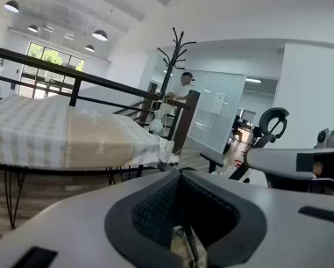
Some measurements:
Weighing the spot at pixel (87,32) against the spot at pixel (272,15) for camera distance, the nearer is the spot at pixel (272,15).
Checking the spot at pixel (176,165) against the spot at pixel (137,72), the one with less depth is the spot at pixel (176,165).
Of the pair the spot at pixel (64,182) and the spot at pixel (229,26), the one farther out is the spot at pixel (229,26).
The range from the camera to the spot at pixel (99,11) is 3.29 meters.
